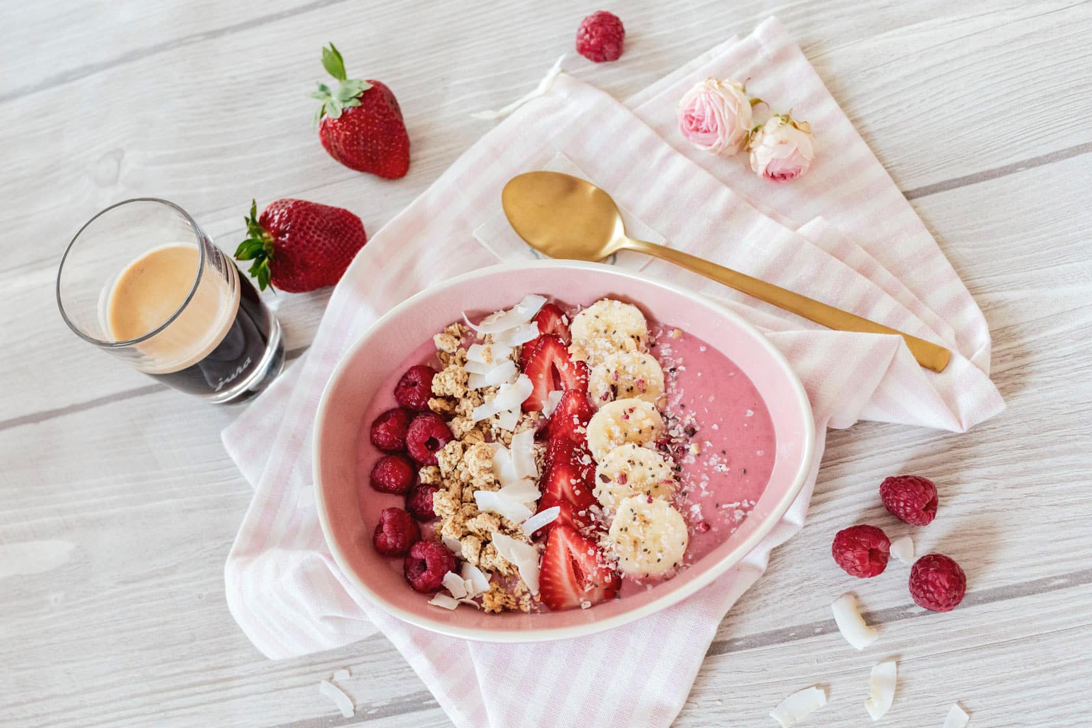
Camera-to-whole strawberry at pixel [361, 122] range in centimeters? 46.7 centimeters
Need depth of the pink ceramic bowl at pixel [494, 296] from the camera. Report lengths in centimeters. 43.3 centimeters
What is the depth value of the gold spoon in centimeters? 45.8 centimeters
